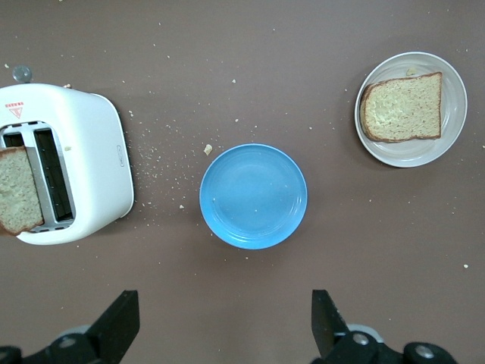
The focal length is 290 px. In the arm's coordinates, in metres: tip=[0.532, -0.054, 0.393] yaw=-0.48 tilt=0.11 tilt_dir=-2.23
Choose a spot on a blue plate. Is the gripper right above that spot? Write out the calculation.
Blue plate: pixel (253, 186)
Where the gripper would land: (243, 178)
Gap right in the image ≈ 0.019 m
Gap up in the image ≈ -0.016 m
Image right, in the arm's axes = (cos(yaw), sin(yaw)) = (cos(-0.48), sin(-0.48)) = (0.887, -0.462)
Image up, in the arm's axes = (-sin(yaw), cos(yaw)) = (0.462, 0.887)
Move = gap right × image right + gap up × image up = 0.019 × (0.887, -0.462) + (-0.016) × (0.462, 0.887) = (0.009, -0.023) m
Target = tip + move = (0.532, -0.054) + (0.009, -0.023) = (0.541, -0.077) m
Length of the move = √(0.009² + (-0.023)²) = 0.025 m
Lined up (within 0.02 m)? 0.025 ≥ 0.02, so no
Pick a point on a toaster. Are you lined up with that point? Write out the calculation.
Toaster: pixel (68, 128)
Where the gripper would land: (243, 178)
Gap right in the image ≈ -0.227 m
Gap up in the image ≈ 0.096 m
Image right, in the arm's axes = (cos(yaw), sin(yaw)) = (cos(-0.48), sin(-0.48)) = (0.887, -0.462)
Image up, in the arm's axes = (-sin(yaw), cos(yaw)) = (0.462, 0.887)
Move = gap right × image right + gap up × image up = -0.227 × (0.887, -0.462) + 0.096 × (0.462, 0.887) = (-0.157, 0.190) m
Target = tip + move = (0.532, -0.054) + (-0.157, 0.190) = (0.375, 0.136) m
Length of the move = √((-0.157)² + 0.190²) = 0.246 m
Lined up (within 0.02 m)? 0.246 ≥ 0.02, so no
